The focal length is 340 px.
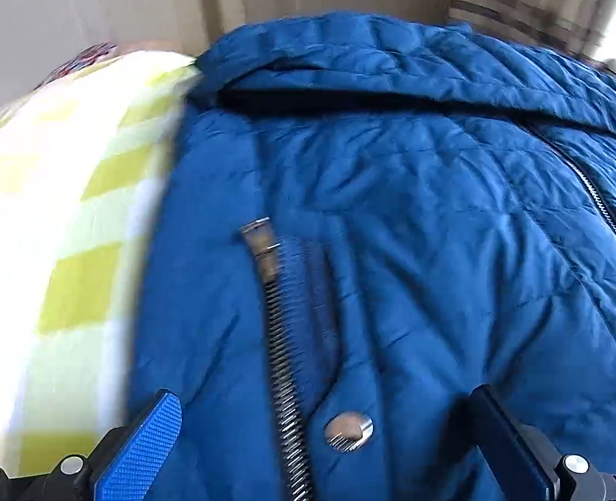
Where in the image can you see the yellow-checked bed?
(17, 274)

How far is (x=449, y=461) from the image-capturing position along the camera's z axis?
0.09 meters

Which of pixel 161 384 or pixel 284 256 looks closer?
pixel 161 384

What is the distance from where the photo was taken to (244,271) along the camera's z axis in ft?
0.47

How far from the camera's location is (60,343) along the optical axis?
13.9cm

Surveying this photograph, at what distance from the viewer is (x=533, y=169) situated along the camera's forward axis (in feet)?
0.56

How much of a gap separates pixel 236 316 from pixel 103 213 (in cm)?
13.8

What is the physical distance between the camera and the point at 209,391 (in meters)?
0.11

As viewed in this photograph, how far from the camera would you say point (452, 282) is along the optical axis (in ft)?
0.42

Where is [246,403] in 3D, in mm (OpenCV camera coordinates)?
(-22, 52, 108)

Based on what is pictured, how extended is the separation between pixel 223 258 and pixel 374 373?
0.08 metres

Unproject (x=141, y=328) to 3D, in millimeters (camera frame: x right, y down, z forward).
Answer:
(-70, 31, 129)

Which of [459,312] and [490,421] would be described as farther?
[459,312]

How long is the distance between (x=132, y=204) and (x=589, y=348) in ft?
0.84

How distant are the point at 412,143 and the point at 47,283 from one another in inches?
9.19

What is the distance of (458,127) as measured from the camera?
0.20 meters

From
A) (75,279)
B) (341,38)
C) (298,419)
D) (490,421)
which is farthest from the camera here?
(341,38)

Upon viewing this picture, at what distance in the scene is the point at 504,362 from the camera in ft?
0.34
